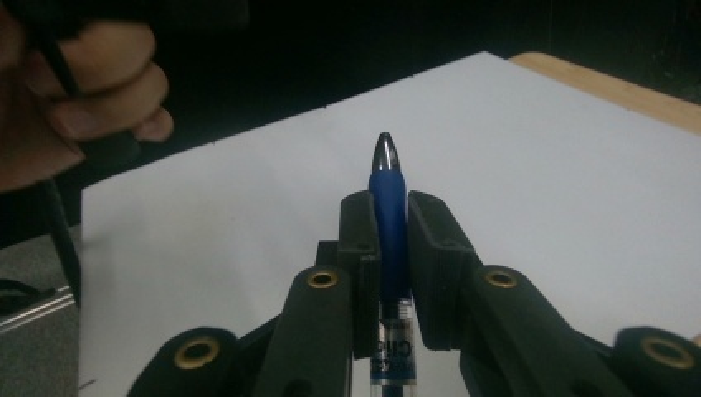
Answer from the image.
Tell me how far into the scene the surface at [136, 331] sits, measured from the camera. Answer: about 8.5 in
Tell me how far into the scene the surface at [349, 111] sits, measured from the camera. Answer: about 15.6 in
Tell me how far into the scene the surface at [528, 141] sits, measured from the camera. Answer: about 13.2 in
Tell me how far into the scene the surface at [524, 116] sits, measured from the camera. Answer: about 14.4 in
